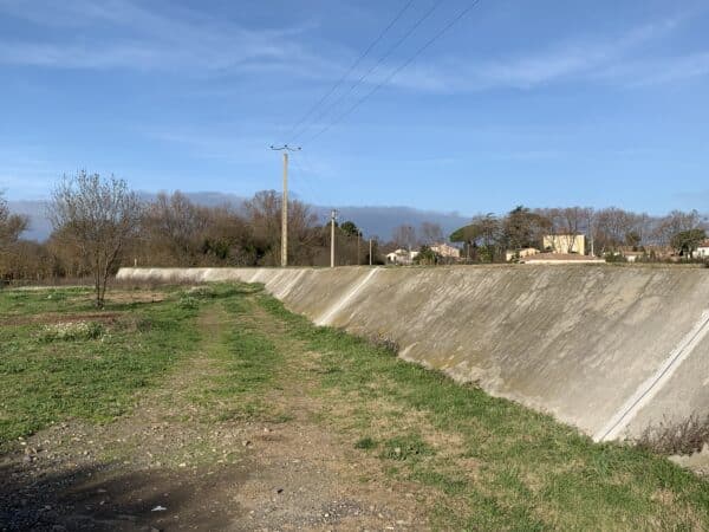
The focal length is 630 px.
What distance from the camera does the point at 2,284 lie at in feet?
162

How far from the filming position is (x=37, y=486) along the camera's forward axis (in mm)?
5164

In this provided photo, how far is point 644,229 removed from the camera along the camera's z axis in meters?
69.1

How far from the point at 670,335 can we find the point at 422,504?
3.36 m

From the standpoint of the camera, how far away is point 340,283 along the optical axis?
21953 millimetres

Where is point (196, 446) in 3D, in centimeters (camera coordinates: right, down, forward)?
(-159, 182, 633)

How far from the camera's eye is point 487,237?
65.8 meters

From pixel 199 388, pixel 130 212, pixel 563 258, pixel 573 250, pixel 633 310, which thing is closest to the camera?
pixel 633 310

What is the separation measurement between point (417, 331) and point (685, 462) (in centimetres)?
698

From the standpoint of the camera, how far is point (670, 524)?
4.26m

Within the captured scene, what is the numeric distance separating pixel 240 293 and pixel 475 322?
2723 cm

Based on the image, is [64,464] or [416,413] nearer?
[64,464]

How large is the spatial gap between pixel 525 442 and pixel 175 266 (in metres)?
71.5

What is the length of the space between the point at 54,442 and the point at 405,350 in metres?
6.43

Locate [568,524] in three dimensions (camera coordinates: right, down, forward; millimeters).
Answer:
(1502, 1809, 4398)

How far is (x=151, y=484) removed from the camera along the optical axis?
5242 millimetres

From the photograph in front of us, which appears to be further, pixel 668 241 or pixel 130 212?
pixel 668 241

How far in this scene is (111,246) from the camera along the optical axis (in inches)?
1087

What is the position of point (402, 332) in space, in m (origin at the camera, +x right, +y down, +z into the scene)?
(0.95, 1.32, 12.41)

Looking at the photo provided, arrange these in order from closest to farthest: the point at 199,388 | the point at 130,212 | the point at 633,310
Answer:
the point at 633,310
the point at 199,388
the point at 130,212

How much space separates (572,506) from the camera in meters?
4.65

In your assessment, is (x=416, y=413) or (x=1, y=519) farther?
(x=416, y=413)

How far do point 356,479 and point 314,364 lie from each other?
6.18m
